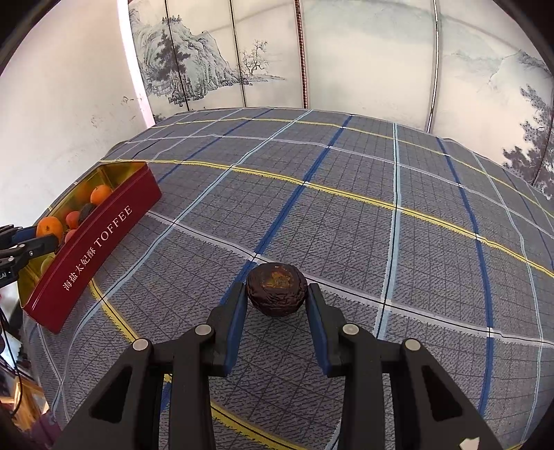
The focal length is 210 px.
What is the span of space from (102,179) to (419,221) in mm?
470

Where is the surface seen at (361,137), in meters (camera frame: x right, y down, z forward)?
(0.147, -0.166, 0.317)

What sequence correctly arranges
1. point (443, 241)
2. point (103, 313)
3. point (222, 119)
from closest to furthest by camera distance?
point (103, 313), point (443, 241), point (222, 119)

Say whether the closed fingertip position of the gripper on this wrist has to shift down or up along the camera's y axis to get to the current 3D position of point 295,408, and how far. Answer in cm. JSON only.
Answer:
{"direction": "down", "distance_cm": 6.0}

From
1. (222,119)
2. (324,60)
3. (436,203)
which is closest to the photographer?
(436,203)

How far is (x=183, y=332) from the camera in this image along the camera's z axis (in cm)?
12.5

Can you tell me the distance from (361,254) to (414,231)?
2.57 inches

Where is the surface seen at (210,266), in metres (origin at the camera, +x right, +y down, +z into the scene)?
(-0.052, 0.025, 0.163)

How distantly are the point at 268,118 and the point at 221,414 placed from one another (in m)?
0.491

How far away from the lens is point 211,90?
105.8 centimetres

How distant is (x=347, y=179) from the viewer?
0.230 metres

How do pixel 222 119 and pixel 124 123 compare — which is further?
pixel 124 123

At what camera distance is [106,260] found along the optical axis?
17.7 cm

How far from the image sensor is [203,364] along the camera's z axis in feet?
0.202

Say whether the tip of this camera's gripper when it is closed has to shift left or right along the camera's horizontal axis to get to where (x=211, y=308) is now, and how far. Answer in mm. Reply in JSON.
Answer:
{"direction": "left", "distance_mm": 46}

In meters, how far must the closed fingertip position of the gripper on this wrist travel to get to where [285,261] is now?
0.036

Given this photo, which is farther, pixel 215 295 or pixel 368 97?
pixel 368 97

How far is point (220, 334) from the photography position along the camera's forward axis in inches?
3.00

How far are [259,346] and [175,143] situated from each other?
430 millimetres

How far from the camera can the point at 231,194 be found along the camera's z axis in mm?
230

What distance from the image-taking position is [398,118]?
59.6cm

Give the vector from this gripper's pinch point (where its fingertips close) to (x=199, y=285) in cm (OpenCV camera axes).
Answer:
(-5.8, 0.1, 2.2)

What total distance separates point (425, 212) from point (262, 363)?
206 mm

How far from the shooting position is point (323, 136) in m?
0.323

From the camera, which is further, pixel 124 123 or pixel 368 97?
pixel 124 123

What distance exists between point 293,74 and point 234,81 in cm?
45.9

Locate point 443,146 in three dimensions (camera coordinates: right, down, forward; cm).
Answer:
(33.8, -17.9, 30.3)
